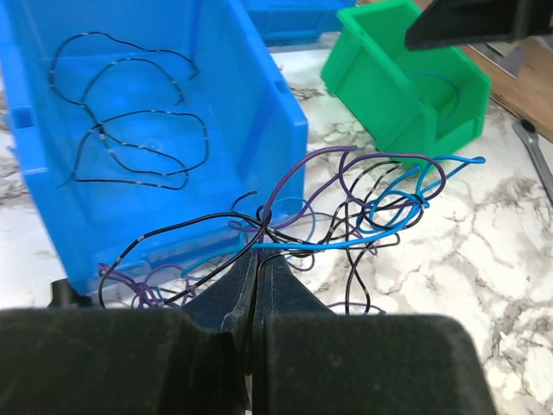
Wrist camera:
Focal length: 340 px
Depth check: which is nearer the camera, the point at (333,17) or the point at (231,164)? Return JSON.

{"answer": "point at (231,164)"}

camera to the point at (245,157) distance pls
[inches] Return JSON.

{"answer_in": 11.0}

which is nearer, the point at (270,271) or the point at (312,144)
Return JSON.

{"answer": "point at (270,271)"}

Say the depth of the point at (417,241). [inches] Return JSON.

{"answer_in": 13.3}

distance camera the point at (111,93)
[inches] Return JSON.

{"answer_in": 11.9}

